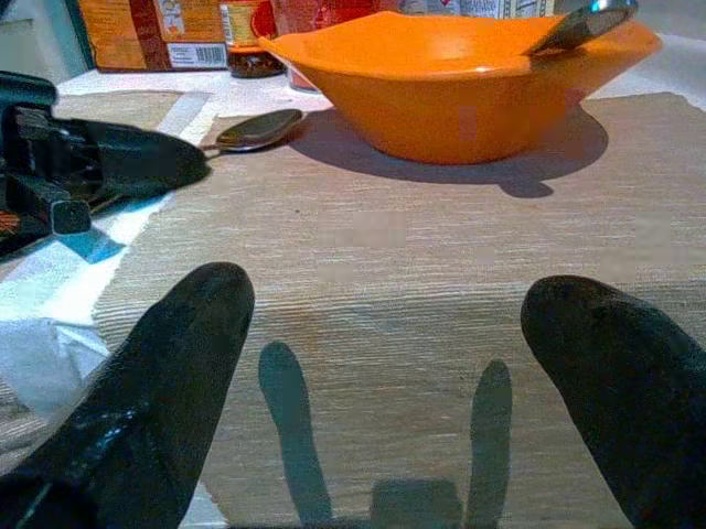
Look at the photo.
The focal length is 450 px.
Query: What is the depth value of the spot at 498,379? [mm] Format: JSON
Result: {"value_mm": 163}
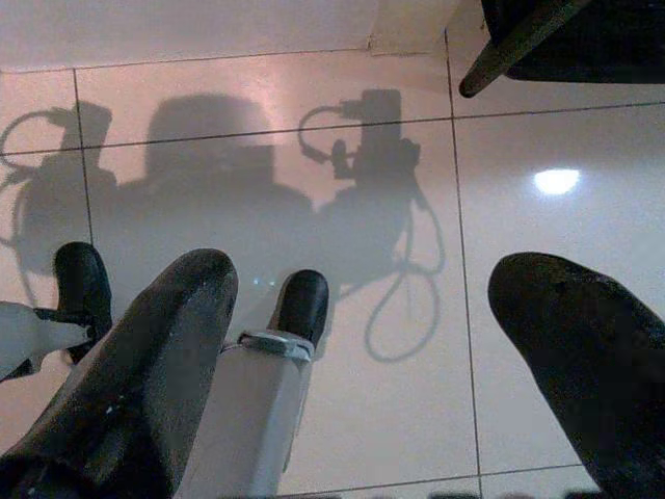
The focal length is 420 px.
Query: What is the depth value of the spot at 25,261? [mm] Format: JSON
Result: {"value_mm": 636}
